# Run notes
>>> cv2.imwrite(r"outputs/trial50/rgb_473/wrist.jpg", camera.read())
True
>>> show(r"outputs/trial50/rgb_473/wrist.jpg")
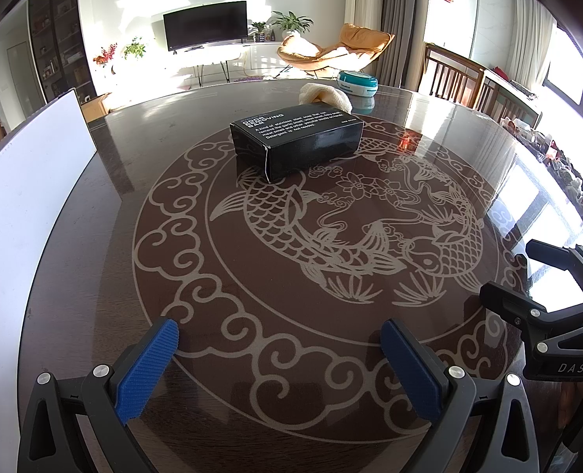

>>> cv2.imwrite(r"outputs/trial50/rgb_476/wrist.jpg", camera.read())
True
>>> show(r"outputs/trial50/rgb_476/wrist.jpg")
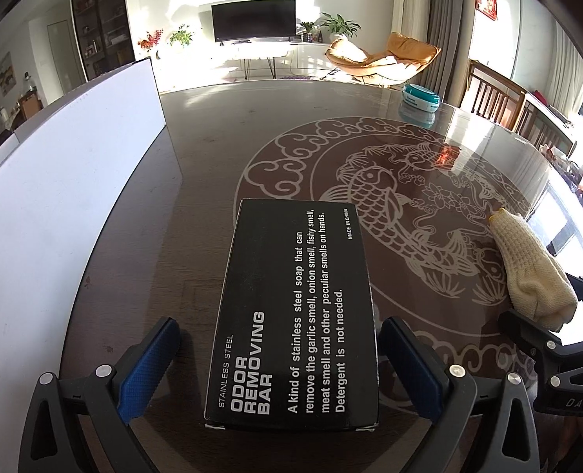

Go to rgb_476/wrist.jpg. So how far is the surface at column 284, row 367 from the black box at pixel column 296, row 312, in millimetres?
22
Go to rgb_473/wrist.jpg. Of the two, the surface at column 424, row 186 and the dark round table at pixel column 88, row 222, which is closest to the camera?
dark round table at pixel column 88, row 222
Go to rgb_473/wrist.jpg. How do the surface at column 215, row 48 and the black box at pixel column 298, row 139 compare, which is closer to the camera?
black box at pixel column 298, row 139
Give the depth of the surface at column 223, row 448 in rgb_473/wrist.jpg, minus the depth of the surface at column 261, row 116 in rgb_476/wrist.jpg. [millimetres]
-194
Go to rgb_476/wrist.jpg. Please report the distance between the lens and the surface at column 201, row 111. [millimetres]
289
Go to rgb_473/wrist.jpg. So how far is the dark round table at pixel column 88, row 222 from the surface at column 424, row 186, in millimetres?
299
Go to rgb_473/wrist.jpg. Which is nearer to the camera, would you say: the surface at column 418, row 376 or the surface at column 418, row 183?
surface at column 418, row 376
